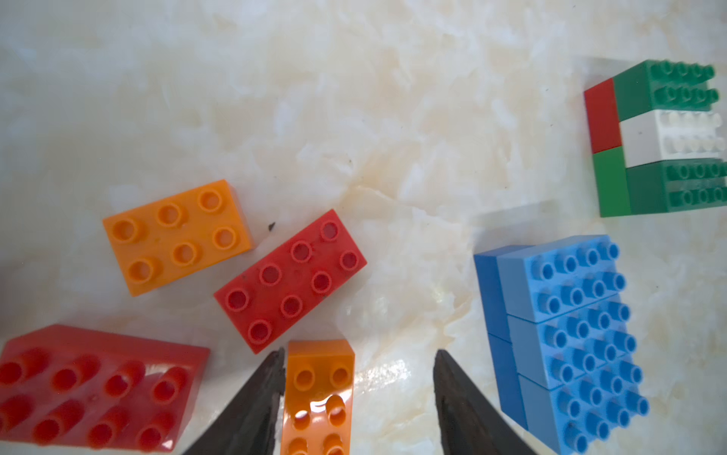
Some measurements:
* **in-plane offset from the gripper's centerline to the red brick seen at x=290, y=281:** left: 3.2 centimeters, up: 1.2 centimeters
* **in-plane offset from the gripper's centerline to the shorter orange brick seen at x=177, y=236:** left: 7.6 centimeters, up: 3.5 centimeters
